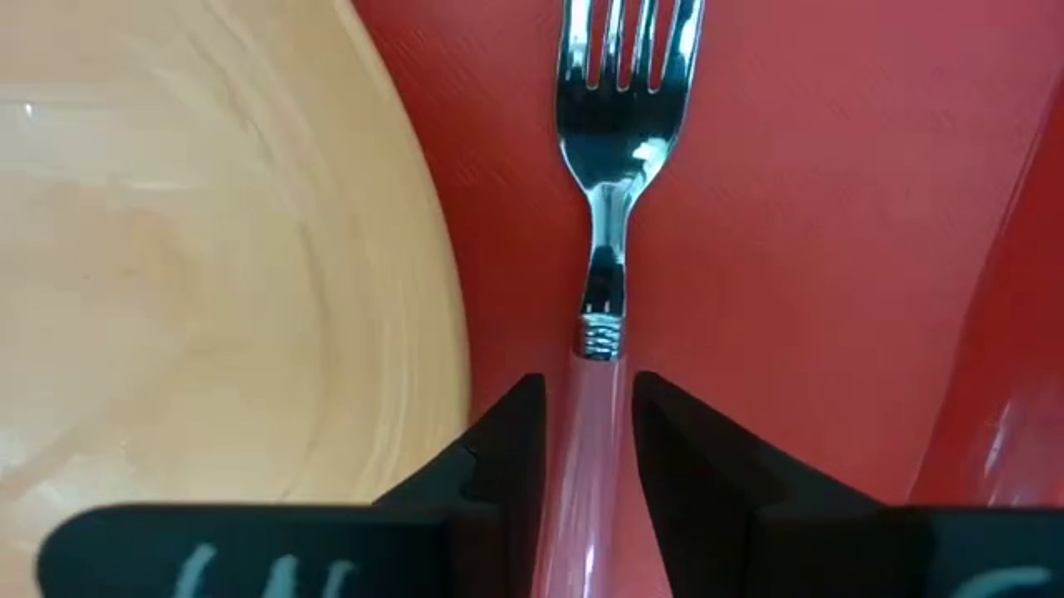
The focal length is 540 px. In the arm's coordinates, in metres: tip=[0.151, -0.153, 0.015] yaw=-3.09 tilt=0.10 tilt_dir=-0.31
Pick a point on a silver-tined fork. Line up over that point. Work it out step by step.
Silver-tined fork: at (607, 115)
Going straight down, the gripper lands at: (585, 387)
Offset right in the image: about 0.003 m
Offset up in the image: about 0.053 m
Image right, in the arm's axes = (cos(yaw), sin(yaw)) = (cos(-3.09), sin(-3.09)) = (-0.999, -0.052)
Image up, in the arm's axes = (-sin(yaw), cos(yaw)) = (0.052, -0.999)
Move = offset right * image right + offset up * image up = 0.003 * (-0.999, -0.052) + 0.053 * (0.052, -0.999) = (0.000, -0.053) m
New position = tip + move = (0.151, -0.153) + (0.000, -0.053) = (0.151, -0.206) m
Distance to move = sqrt(0.000^2 + (-0.053)^2) = 0.053 m
Lined up before the move (within 0.02 m)? 0.053 >= 0.02, so no
